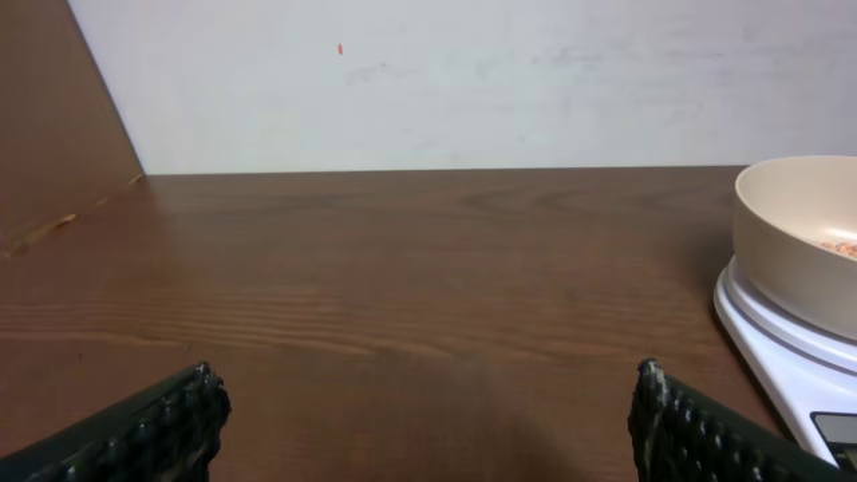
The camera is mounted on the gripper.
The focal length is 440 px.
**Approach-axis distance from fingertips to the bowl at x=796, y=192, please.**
24.7 cm

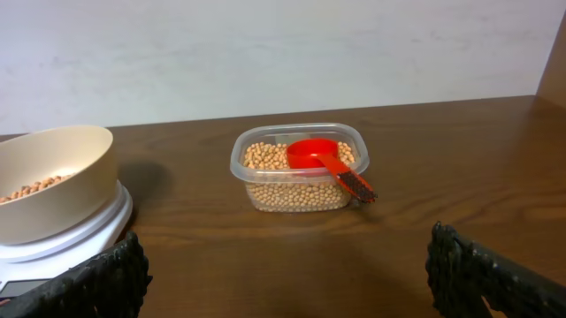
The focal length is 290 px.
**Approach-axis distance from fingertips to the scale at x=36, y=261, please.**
14.2 cm

